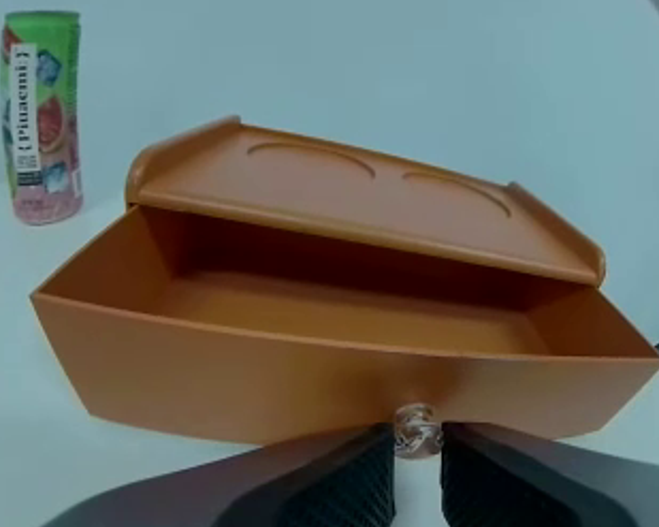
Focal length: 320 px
Tell me the distance from the viewpoint to the point at (493, 342). (Unit: mm)
160
Give me the depth of the point at (429, 227). (Unit: mm)
148
depth of the point at (293, 45)
(Unit: mm)
364
The point at (444, 289) — depth (mm)?
198
The point at (483, 158) is how far from the camera (mm)?
504
